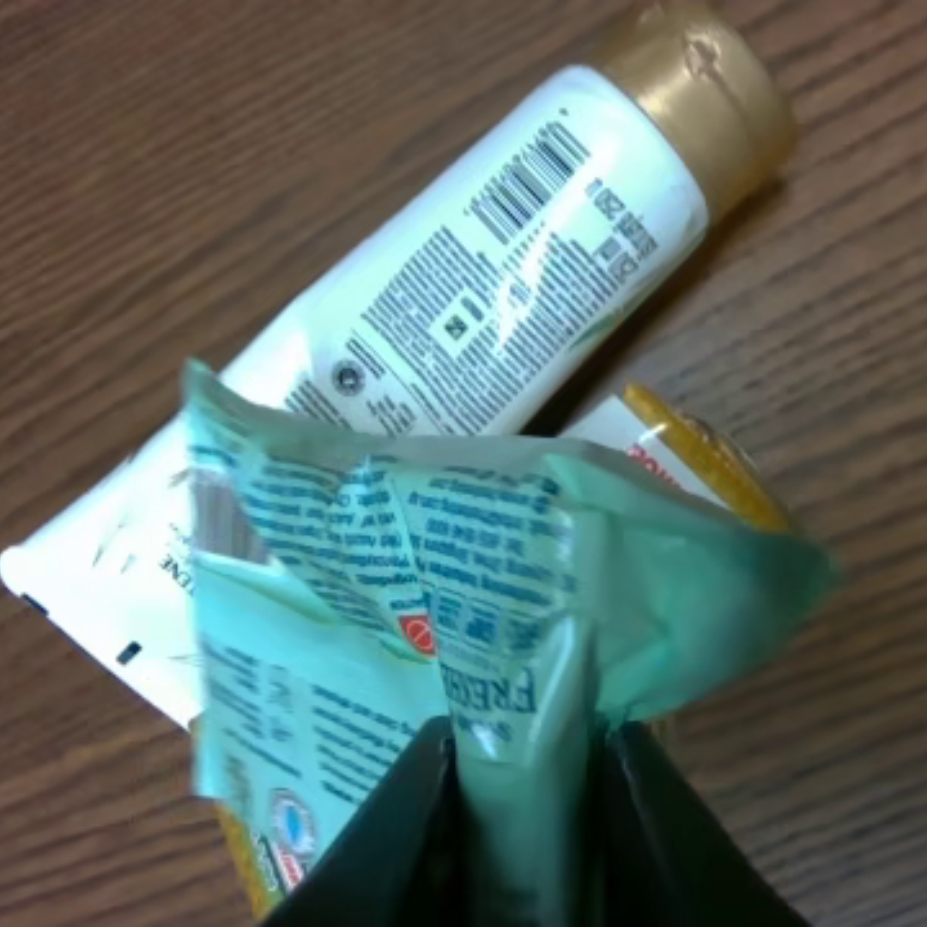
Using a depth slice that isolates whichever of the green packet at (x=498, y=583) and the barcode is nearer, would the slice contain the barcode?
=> no
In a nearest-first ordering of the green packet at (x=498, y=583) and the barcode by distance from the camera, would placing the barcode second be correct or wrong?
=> correct
